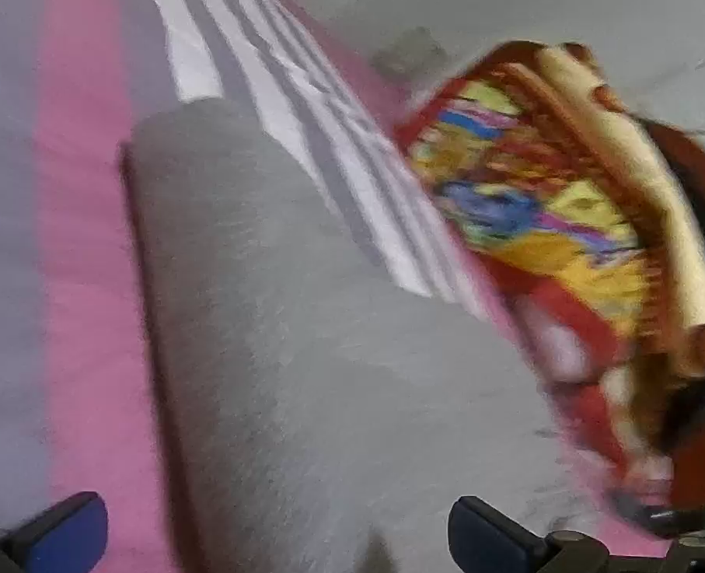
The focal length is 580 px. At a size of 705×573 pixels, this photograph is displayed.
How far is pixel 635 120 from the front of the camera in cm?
93.8

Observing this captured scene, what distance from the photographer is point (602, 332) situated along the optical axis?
786 millimetres

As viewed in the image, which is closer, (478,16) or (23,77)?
(23,77)

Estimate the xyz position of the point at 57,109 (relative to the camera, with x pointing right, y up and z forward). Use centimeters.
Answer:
(-11.1, 7.3, 19.8)

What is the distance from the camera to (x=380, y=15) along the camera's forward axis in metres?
2.060

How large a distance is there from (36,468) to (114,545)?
0.085 feet

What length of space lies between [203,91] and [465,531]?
29.3cm

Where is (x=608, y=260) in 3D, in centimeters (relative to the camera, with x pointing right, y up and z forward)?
(39.1, 5.0, 83.0)

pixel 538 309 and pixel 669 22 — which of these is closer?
pixel 538 309

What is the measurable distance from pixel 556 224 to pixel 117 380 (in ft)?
2.714

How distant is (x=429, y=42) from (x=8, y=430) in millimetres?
1870

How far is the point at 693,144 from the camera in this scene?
126.7cm

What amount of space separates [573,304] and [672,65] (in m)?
1.094

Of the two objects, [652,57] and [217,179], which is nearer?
[217,179]

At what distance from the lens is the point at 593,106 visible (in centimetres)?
91.9

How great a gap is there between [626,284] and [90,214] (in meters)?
0.808

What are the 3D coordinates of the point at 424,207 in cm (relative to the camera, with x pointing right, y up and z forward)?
(9.2, 10.1, 73.3)

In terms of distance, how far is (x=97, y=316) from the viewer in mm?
156

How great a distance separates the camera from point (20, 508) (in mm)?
101

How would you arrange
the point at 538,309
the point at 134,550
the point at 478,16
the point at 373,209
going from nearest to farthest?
the point at 134,550 < the point at 373,209 < the point at 538,309 < the point at 478,16

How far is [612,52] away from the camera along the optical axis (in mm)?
1521

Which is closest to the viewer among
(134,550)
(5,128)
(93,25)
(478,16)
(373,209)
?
(134,550)

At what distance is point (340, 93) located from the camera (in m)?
0.806
